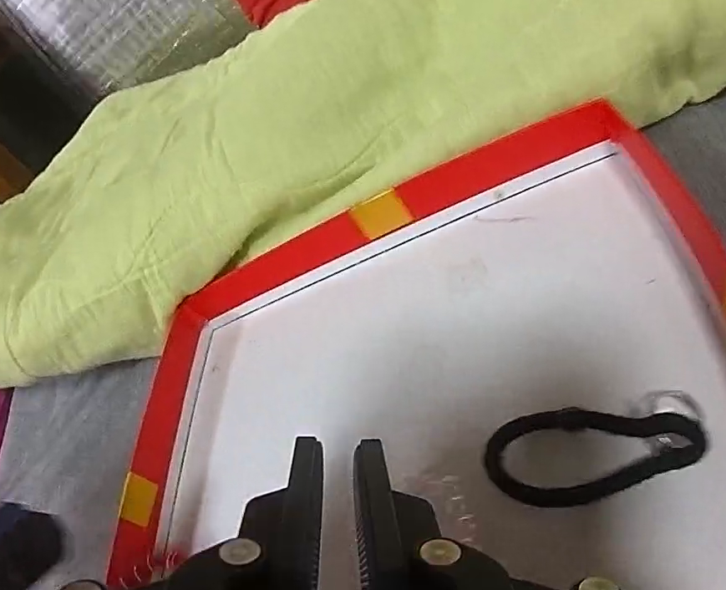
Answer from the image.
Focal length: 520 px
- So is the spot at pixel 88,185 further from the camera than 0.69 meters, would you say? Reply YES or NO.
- NO.
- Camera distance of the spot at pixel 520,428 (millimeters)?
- Approx. 154 millimeters.
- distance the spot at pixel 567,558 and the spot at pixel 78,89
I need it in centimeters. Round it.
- Approx. 104 centimeters.
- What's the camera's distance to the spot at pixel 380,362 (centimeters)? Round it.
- Approx. 22 centimeters.
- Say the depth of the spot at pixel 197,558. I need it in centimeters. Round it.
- Approx. 7 centimeters.
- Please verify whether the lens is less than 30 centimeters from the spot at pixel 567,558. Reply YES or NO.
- YES.
